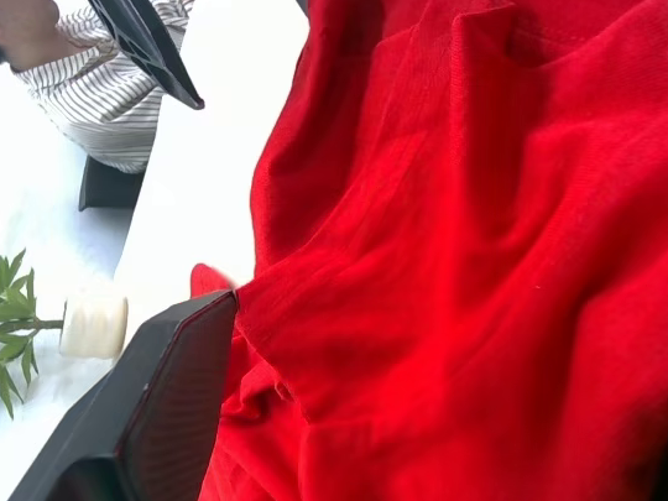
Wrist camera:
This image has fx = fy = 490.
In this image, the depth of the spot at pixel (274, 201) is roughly 6.2 in.
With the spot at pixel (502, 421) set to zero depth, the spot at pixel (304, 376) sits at 1.2 in.
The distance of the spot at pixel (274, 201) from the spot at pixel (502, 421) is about 4.1 in.
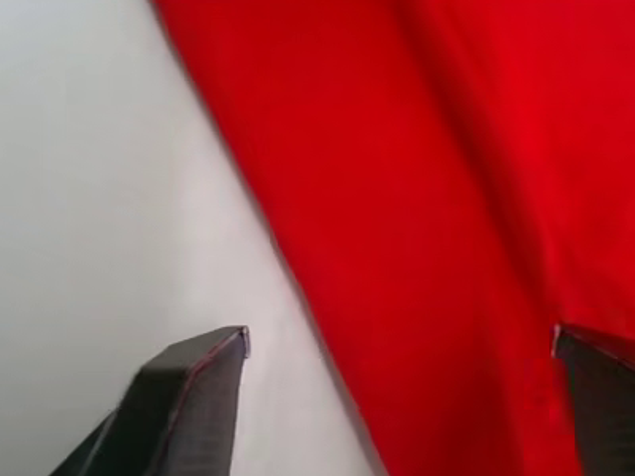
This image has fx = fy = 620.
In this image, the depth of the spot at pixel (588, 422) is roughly 3.2 in.
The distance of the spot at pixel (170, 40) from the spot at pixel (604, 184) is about 3.5 in.
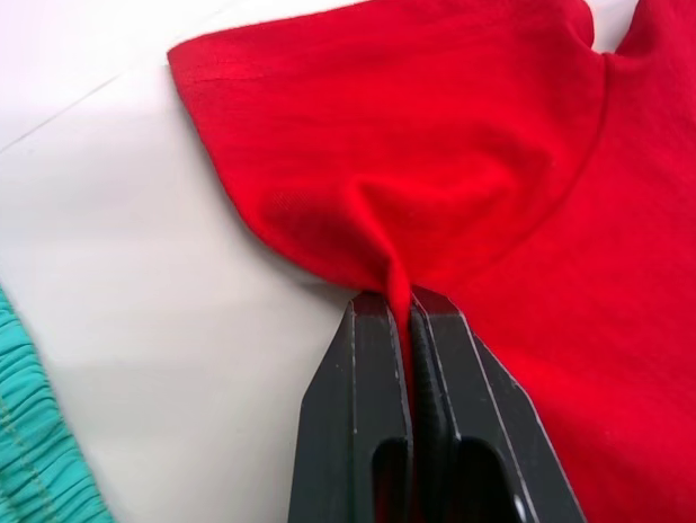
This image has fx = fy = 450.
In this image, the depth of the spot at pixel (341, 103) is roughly 4.7 in.
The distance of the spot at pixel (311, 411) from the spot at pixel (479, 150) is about 3.1 in.
